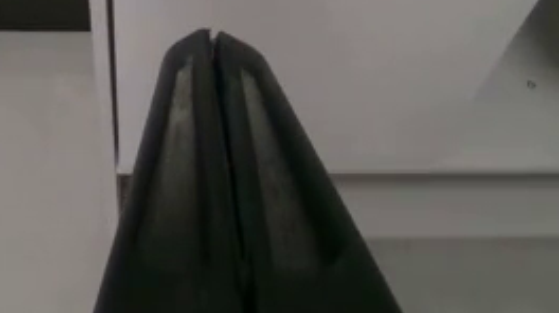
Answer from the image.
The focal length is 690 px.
<question>Estimate the distance from the camera to point [210, 9]. In cm, please. Digits only.</question>
<answer>33.9</answer>
<question>How far is point [430, 83] from me, looking through this camera? In cm, please. Digits only.</question>
<answer>42.0</answer>
<question>Measure point [341, 26] to point [303, 43], straight line. In cm, please. Digits only.</question>
<answer>2.2</answer>
<question>Depth of point [530, 3] from the viewer? In cm, please. Digits only.</question>
<answer>37.4</answer>
